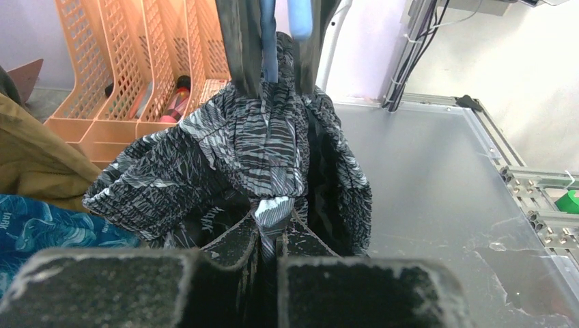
Distance from camera: which is greater, the spot at (155, 69) or the spot at (530, 54)? the spot at (530, 54)
What depth would a depth sensor at the camera report for the spot at (49, 110)? In millimeters, please. approx. 688 mm
When you look at this photo, can you tell me which of the two, the spot at (41, 35) or the spot at (444, 222), is positioned farther away from the camera that took it? the spot at (41, 35)
Guess how far the spot at (511, 203) is from the lens. In millimeters, please. approx. 600 mm
How far would I have to move to get from the spot at (27, 300) to the spot at (49, 110) in a straight line? In millimeters, please. approx. 862 mm
Looking at this photo, what's the depth of the spot at (27, 300)? In millimeters, please. approx. 31 mm
Roughly how far is the spot at (511, 203) from the spot at (41, 35) in the actual scene? In millimeters, please. approx. 1124 mm
